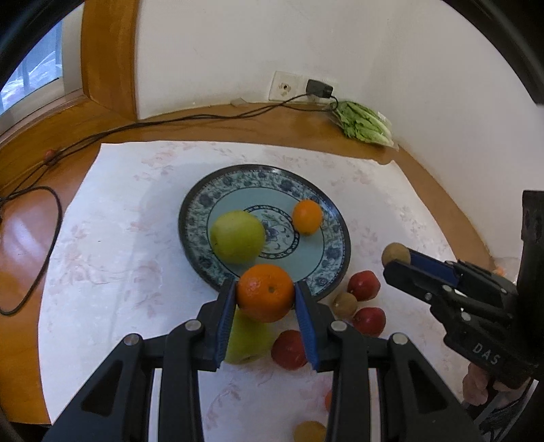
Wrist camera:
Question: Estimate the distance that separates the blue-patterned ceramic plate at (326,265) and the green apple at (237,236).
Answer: 9.5 centimetres

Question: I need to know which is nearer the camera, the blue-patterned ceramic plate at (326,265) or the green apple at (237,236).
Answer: the green apple

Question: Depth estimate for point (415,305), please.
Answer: 20.3 centimetres

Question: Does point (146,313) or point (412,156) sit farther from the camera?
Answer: point (412,156)

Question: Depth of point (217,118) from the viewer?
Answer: 36.5 centimetres

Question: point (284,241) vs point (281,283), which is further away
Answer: point (284,241)

